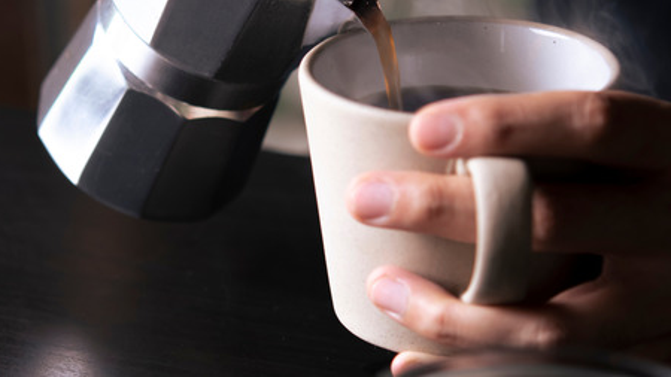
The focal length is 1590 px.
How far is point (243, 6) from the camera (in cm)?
47.5
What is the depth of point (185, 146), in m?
0.529
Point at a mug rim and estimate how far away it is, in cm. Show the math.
Pixel: (451, 18)
Edge pixels: (301, 63), (612, 51)
Apparent size = √((612 − 301)² + (63 − 51)²) = 311 px
Physical size ≈ 9.2 cm
Distance = focal length × physical size ÷ apparent size = 1590 × 9.2 ÷ 311 = 47.0 cm
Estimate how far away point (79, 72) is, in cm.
54.3
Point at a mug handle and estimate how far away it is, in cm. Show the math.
Pixel: (500, 230)
Edge pixels: (500, 158), (500, 303)
Apparent size = 303 − 158 = 145 px
Physical size ≈ 3.7 cm
Distance = focal length × physical size ÷ apparent size = 1590 × 3.7 ÷ 145 = 40.6 cm
